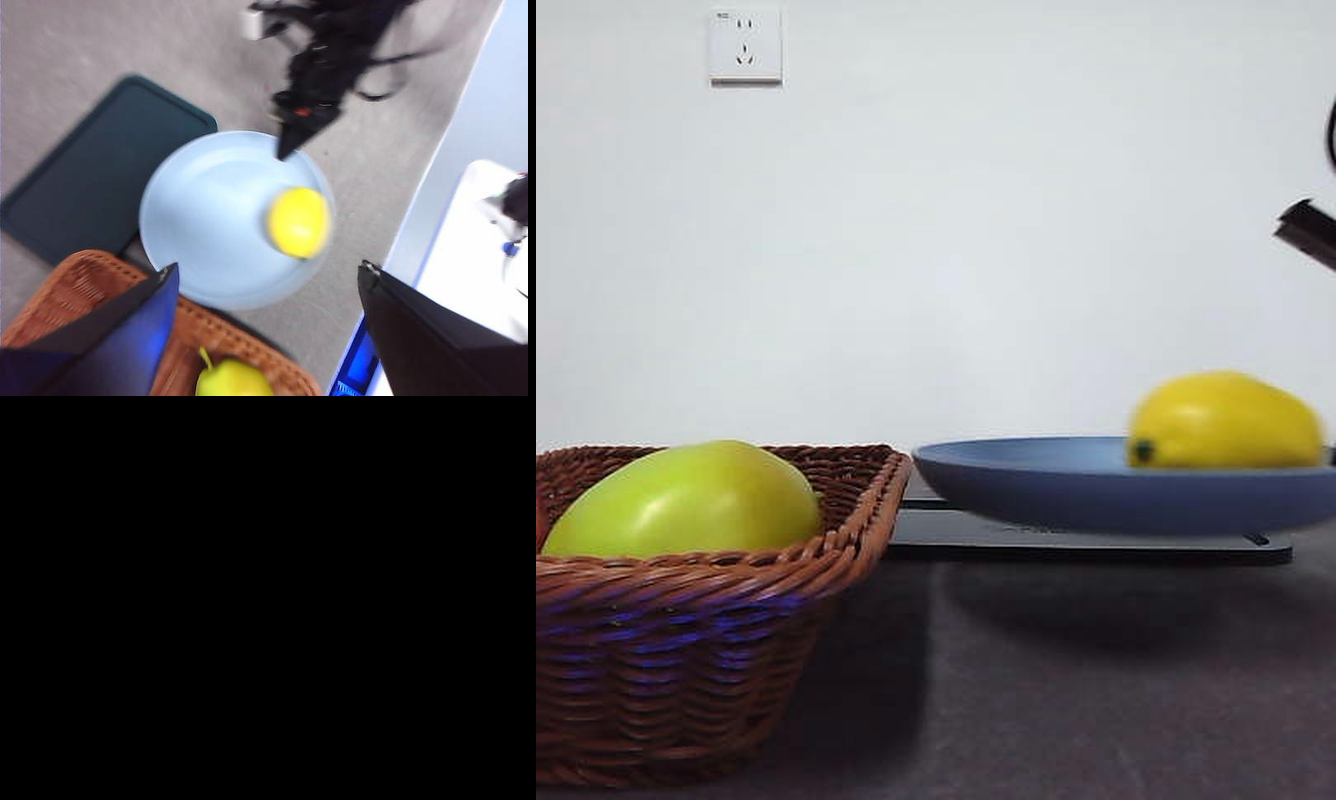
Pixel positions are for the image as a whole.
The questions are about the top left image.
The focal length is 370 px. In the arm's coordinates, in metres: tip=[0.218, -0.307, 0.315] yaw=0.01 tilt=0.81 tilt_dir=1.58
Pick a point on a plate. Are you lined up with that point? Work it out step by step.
Plate: pixel (206, 223)
Going straight down, the gripper lands at: (271, 345)
Gap right in the image ≈ -0.080 m
Gap up in the image ≈ 0.142 m
Image right, in the arm's axes = (cos(yaw), sin(yaw)) = (cos(0.01), sin(0.01)) = (1.000, 0.010)
Image up, in the arm's axes = (-sin(yaw), cos(yaw)) = (-0.010, 1.000)
Move = gap right × image right + gap up × image up = -0.080 × (1.000, 0.010) + 0.142 × (-0.010, 1.000) = (-0.081, 0.141) m
Goal = tip + move = (0.218, -0.307) + (-0.081, 0.141) = (0.137, -0.166) m
Length of the move = √((-0.081)² + 0.141²) = 0.163 m
Lined up (within 0.02 m)? 0.163 ≥ 0.02, so no
